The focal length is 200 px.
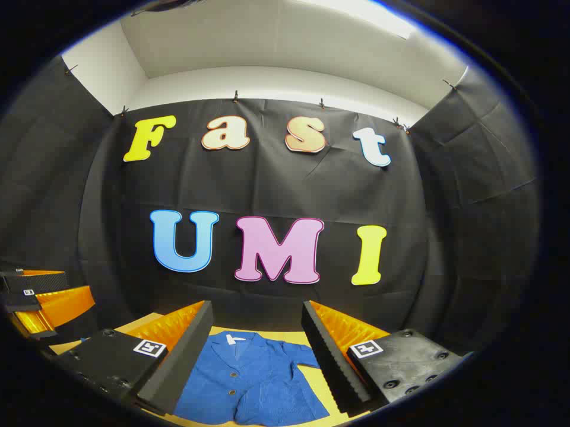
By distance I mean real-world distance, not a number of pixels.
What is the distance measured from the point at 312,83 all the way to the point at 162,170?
3.777ft

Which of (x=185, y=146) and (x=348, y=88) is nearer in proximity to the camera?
(x=185, y=146)

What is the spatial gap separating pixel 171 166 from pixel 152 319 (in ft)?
2.778

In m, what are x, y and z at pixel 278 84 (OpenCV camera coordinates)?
(0.000, -0.974, 0.987)

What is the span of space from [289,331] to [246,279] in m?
0.361

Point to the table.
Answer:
(316,379)

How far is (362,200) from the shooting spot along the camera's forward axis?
809mm

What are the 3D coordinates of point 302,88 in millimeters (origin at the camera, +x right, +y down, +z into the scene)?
(158, -940, 997)

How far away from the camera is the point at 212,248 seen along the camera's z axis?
29.15 inches

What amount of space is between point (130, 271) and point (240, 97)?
1.267 metres

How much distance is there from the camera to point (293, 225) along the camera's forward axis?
76.2 centimetres

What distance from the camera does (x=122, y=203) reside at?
26.26 inches

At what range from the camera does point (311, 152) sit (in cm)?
83.4

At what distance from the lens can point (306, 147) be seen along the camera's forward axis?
840mm

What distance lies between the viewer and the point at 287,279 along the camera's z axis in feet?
2.402

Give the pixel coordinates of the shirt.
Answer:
[248,379]

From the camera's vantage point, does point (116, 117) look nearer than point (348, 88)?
Yes

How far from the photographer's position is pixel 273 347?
21.61 inches
